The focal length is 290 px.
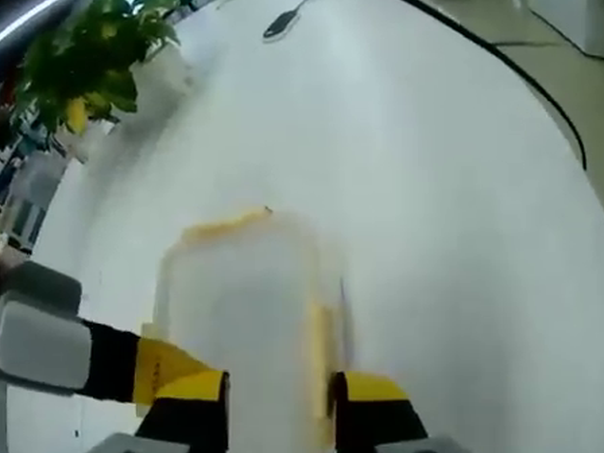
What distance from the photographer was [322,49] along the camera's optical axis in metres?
0.364

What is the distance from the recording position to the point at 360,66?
307 millimetres

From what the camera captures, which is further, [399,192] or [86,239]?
[86,239]

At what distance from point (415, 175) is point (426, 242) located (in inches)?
2.25

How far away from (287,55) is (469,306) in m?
0.419

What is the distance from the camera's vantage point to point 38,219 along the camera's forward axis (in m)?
1.674

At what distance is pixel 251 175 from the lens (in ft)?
0.940

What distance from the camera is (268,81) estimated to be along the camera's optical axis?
1.217 feet

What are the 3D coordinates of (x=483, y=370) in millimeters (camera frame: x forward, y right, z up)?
(131, 113, -85)

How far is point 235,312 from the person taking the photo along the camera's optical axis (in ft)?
0.718

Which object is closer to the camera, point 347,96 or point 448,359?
point 448,359

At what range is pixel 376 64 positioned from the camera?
0.299m

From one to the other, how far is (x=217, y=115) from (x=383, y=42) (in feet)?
0.848

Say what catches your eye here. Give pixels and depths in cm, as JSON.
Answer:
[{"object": "plant", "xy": [99, 34], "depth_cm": 28.3}, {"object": "table", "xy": [436, 177], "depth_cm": 20.4}, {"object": "container", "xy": [250, 366], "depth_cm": 19.2}]

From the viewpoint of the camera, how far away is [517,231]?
0.521 feet

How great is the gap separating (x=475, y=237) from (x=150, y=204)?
1.222 ft

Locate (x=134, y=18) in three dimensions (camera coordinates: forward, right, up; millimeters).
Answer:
(314, -267, 353)

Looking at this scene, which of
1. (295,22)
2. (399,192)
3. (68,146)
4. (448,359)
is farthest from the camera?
(68,146)
